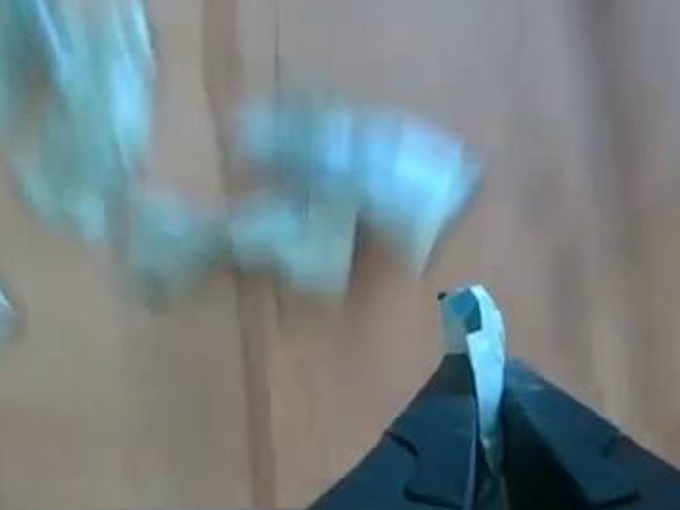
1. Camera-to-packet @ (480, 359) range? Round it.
0.10 m
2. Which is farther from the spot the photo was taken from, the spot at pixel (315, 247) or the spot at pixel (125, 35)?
the spot at pixel (125, 35)
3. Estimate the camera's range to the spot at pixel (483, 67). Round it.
0.16 m
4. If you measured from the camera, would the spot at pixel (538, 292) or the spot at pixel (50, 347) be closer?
the spot at pixel (538, 292)
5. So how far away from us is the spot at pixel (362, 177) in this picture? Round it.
0.15 m
